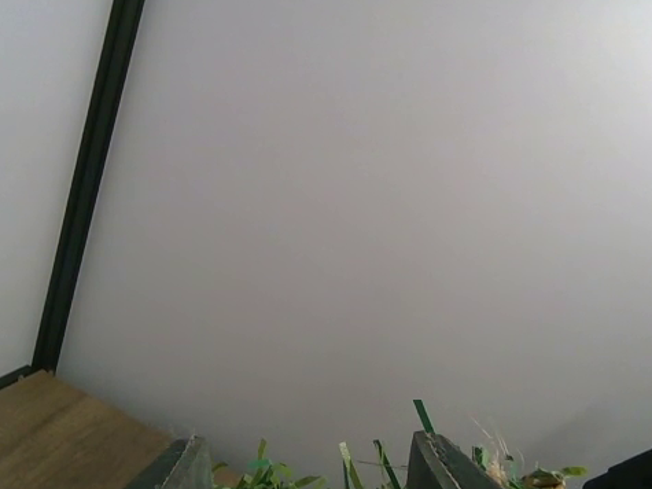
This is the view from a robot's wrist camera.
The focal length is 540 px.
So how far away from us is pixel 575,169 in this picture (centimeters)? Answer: 65.1
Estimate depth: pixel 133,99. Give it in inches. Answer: 31.0
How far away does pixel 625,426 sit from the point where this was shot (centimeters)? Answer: 67.4
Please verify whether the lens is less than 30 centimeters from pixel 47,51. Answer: no
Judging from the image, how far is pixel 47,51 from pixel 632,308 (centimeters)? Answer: 78.4
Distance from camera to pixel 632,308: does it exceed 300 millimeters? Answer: yes
